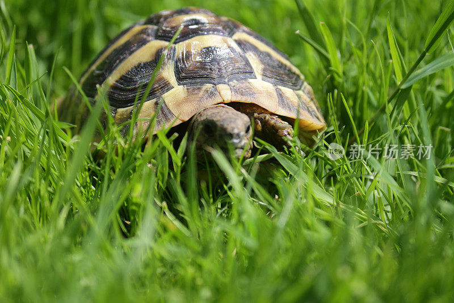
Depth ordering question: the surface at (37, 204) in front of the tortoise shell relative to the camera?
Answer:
Yes.
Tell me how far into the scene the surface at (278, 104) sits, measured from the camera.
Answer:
Approx. 261 millimeters.
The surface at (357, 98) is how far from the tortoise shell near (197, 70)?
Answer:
Approx. 81 millimeters.
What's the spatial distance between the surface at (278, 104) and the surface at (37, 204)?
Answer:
Approx. 114 millimeters.
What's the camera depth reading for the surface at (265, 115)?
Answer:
Approx. 259 millimeters.
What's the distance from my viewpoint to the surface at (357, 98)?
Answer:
Approx. 281 millimeters.
